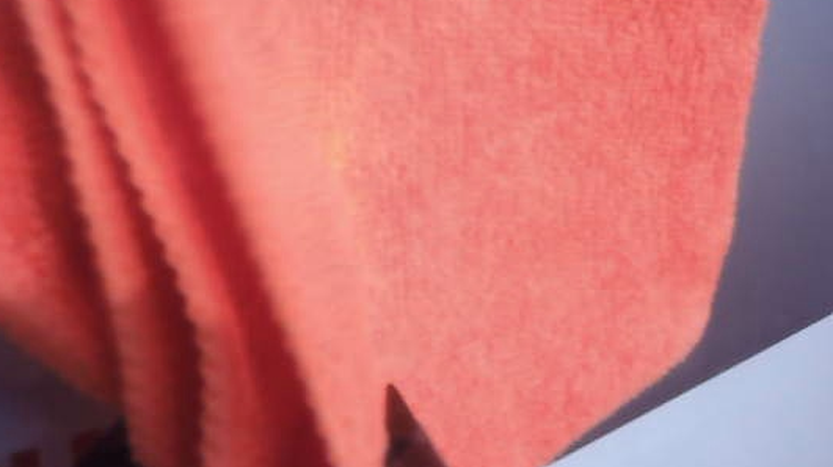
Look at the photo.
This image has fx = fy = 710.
What's the forward offset of the rag near (457, 65) from the fingertips along the tool axis (inches)?

2.4 inches

How big is the sideways gap from the hand to the rag near (457, 65), and which way (inches)?

1.2 inches to the right

How much up or down, in end-effector terms, separates the jaws' aim from the rag near (457, 65) (inches)?

1.0 inches up

